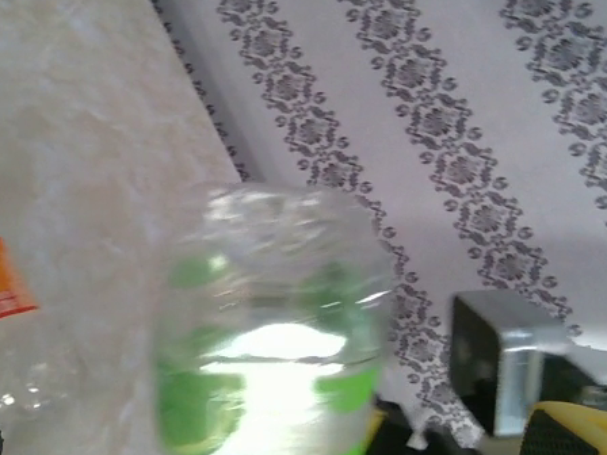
**Question:** How far does the green-label bottle @ (277,348) lie from the point of view of this shot?
[1] 12.0 cm
[2] 6.4 cm
**Answer:** 1

**Question:** How far does the spot at pixel (53,192) lie from the point of view of this shot?
[1] 35.3 cm
[2] 158.5 cm
[3] 74.9 cm
[4] 335.7 cm
**Answer:** 1

**Question:** How far does the spot at pixel (312,295) lie from the point of view of this shot?
[1] 12.4 cm
[2] 21.4 cm
**Answer:** 1

**Question:** How far does the spot at pixel (2,75) lie from the point of view of this shot?
[1] 35.6 cm
[2] 74.7 cm
[3] 156.7 cm
[4] 328.7 cm
**Answer:** 1

**Question:** How far does the spot at pixel (297,302) lie from the point of view of this shot?
[1] 98.1 cm
[2] 12.2 cm
[3] 49.0 cm
[4] 24.5 cm
**Answer:** 2

**Question:** How far does the spot at pixel (446,390) lie from the point of view of this shot?
[1] 237.7 cm
[2] 66.0 cm
[3] 155.0 cm
[4] 101.1 cm
**Answer:** 2

**Question:** I'm trying to figure out if the spot at pixel (603,318) or the spot at pixel (258,354) is closer to the camera. Which?
[1] the spot at pixel (258,354)
[2] the spot at pixel (603,318)
**Answer:** 1

